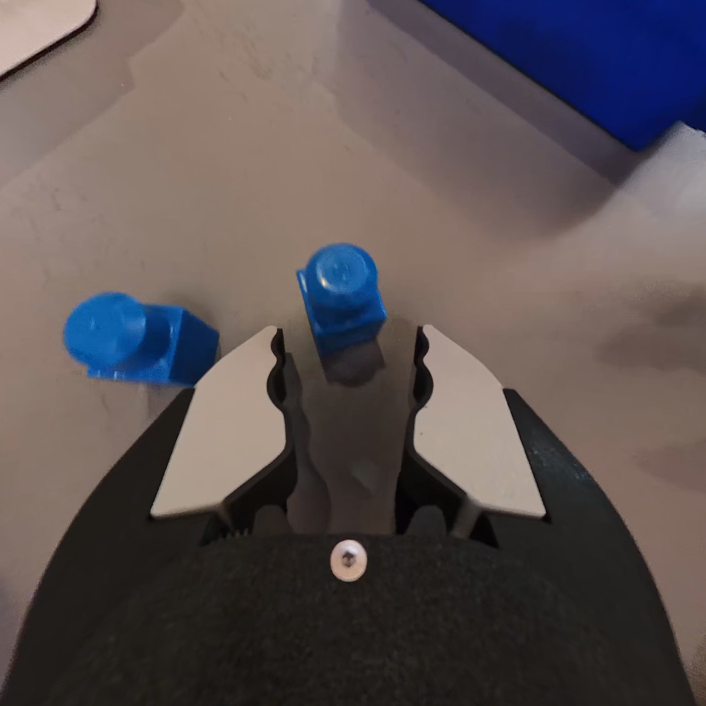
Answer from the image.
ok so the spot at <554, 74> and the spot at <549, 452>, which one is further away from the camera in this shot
the spot at <554, 74>
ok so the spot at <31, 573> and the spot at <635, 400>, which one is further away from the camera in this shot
the spot at <635, 400>
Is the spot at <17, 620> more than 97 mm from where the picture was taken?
yes
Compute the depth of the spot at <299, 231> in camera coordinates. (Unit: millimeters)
roughly 174 mm
